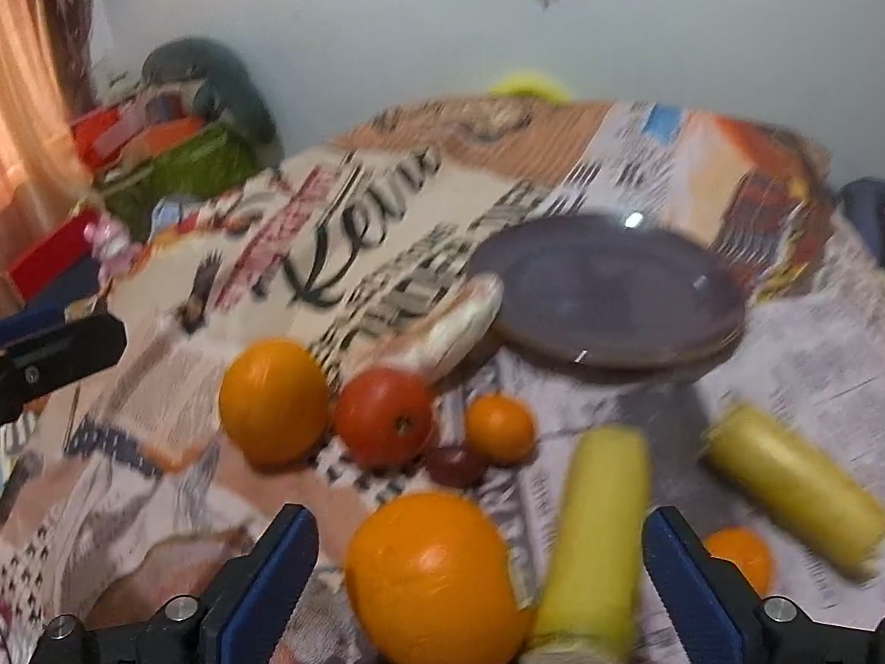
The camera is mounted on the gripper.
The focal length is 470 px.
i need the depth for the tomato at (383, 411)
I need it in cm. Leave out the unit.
20.7
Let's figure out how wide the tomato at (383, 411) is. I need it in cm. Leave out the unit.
4.7
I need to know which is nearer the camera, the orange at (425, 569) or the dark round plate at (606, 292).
orange
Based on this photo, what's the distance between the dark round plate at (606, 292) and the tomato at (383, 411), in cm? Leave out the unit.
18.6
